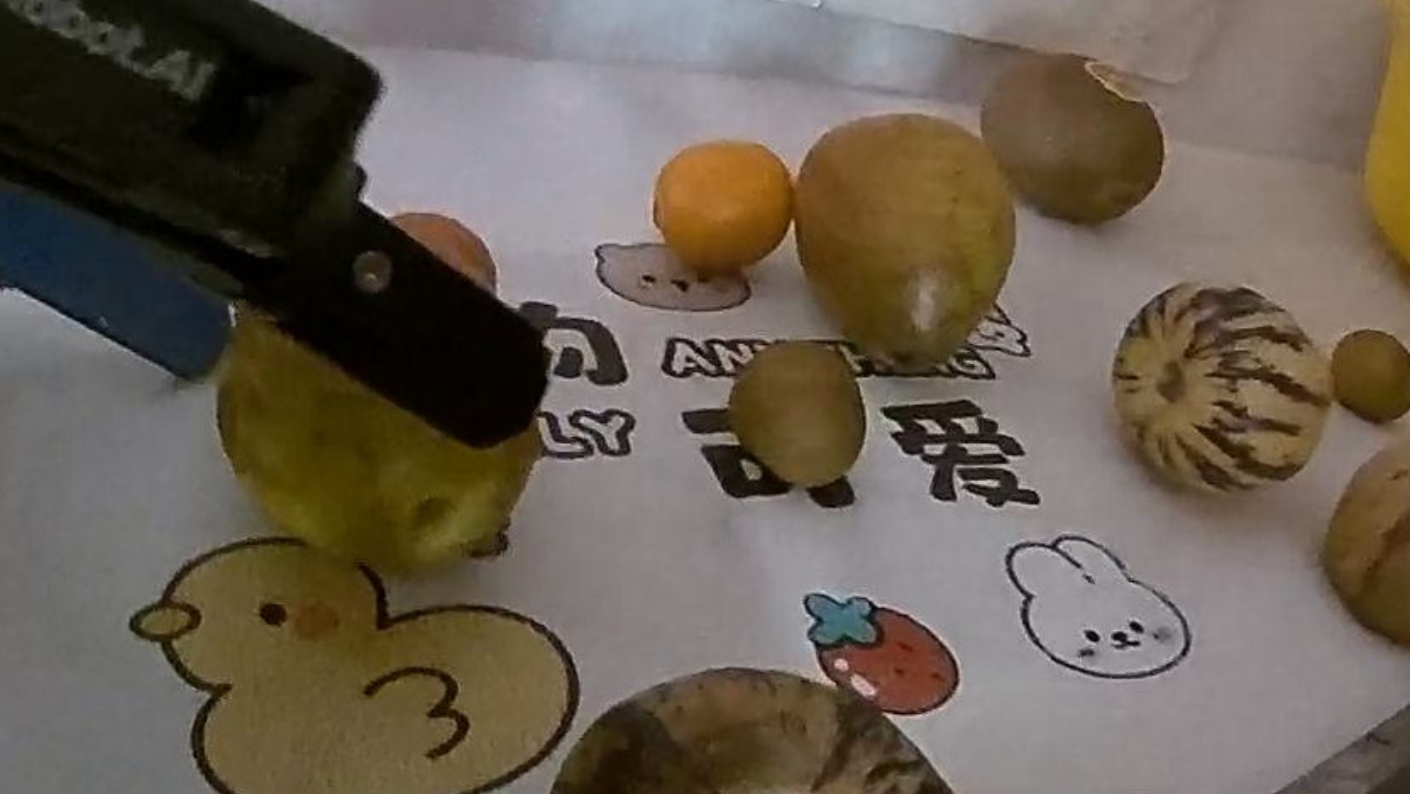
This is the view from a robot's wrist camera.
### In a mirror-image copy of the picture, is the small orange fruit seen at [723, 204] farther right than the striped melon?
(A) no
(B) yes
(B) yes

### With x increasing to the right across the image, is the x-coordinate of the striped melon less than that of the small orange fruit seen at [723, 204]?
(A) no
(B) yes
(A) no

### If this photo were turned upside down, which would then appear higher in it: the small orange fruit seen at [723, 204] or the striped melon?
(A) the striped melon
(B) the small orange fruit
(A) the striped melon

